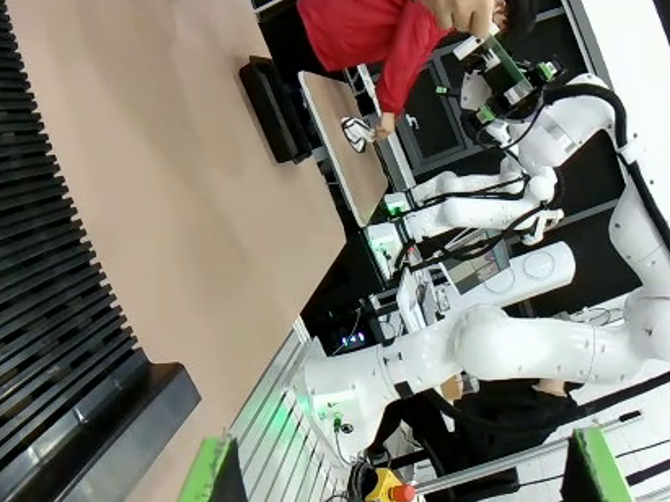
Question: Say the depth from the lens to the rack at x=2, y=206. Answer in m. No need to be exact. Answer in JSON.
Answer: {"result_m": 0.3}

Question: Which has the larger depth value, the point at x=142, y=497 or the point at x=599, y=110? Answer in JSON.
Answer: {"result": "point at x=599, y=110"}

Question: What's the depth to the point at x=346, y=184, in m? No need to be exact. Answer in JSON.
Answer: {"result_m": 2.1}

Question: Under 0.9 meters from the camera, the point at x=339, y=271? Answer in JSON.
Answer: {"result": false}

